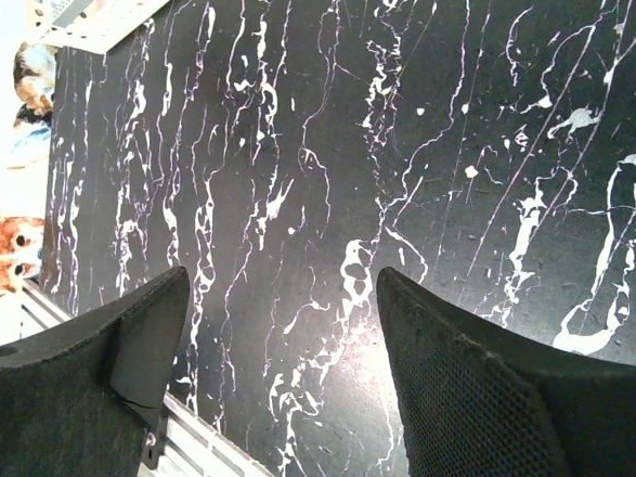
To center on the white storage basket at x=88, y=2, the arm must translate left.
The fingertips would come level with the white storage basket after a forward move of 31.7 cm.
